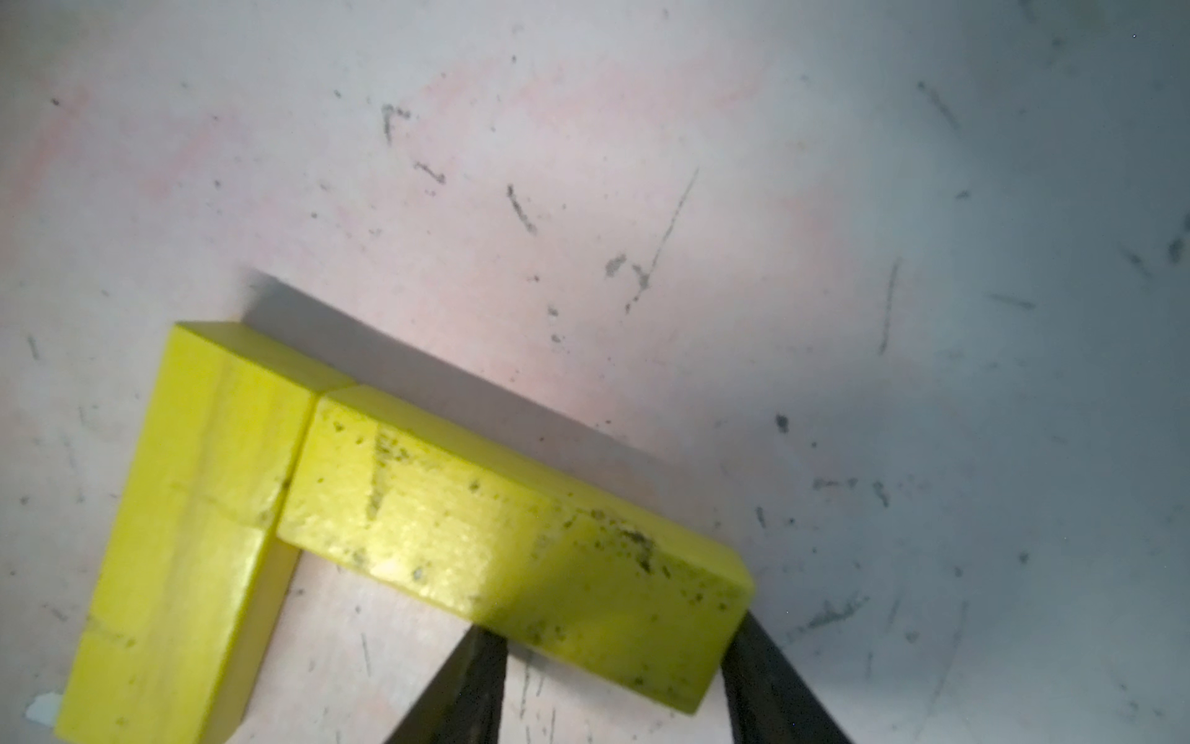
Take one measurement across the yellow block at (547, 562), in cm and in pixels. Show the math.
Real size ≈ 9.1 cm
Edge pixels: (300, 452), (727, 643)
Size in pixels = sqrt((727 - 300)^2 + (643 - 452)^2) = 468 px
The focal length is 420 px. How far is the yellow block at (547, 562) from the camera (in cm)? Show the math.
Distance = focal length * real size / size in pixels = 420 * 9.1 / 468 = 8.2 cm
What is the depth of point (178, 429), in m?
0.081
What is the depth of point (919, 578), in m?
0.096
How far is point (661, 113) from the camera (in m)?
0.087
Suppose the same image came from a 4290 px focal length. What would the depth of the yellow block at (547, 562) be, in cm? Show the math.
Distance = focal length * real size / size in pixels = 4290 * 9.1 / 468 = 83.4 cm
